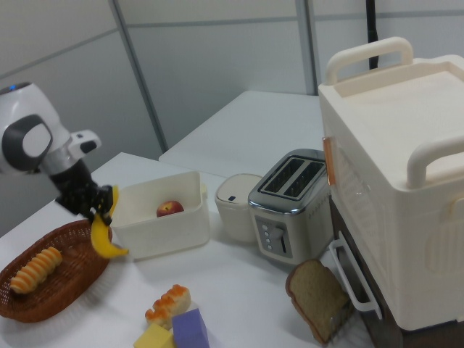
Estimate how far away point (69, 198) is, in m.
0.963
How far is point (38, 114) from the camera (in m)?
0.813
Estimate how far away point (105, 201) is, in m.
0.950
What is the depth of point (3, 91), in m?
0.792
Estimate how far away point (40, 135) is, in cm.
79.0
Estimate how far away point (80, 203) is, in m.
0.968
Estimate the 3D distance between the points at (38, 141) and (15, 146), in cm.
4.6
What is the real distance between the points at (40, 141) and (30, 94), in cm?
9.1
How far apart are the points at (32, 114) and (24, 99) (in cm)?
3.0
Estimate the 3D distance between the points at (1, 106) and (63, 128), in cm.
12.5
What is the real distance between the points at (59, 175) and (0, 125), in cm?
17.2
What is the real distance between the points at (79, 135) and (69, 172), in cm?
8.2
